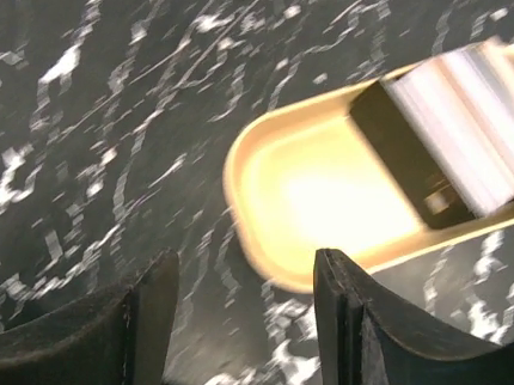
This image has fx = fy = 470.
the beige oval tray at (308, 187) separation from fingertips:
154 mm
